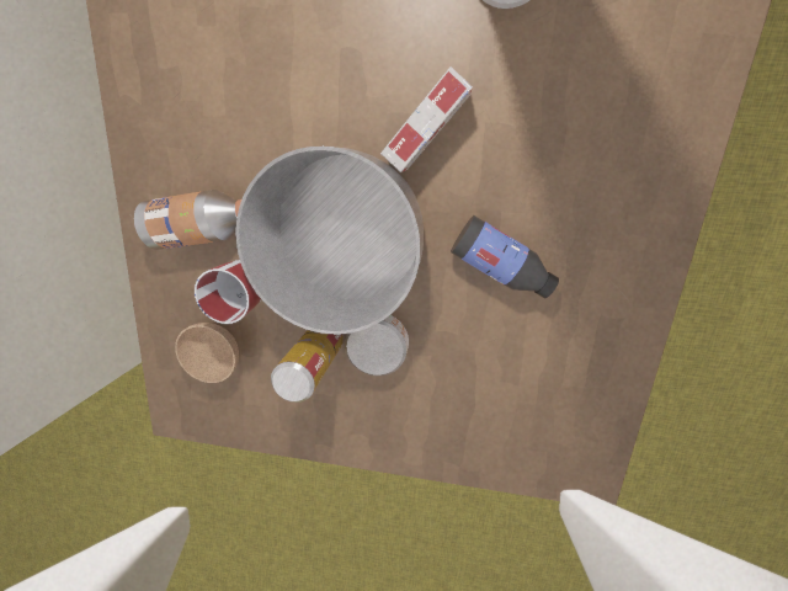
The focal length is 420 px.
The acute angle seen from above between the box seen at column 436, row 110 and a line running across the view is 49 degrees.
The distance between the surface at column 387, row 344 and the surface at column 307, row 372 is 0.123 metres.
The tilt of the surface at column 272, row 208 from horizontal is 85 degrees.
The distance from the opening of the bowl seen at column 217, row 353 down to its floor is 0.034 metres.
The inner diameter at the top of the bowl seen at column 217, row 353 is 0.087 metres.
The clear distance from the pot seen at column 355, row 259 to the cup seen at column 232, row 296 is 0.014 metres.
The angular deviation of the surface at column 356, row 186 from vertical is 90 degrees.
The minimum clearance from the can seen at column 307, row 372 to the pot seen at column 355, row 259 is 0.031 metres.
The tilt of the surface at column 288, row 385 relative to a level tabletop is 0 degrees.
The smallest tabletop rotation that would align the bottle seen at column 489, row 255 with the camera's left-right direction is 30 degrees.
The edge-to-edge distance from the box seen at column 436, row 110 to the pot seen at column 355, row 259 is 0.005 metres.
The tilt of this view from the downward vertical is 21 degrees.
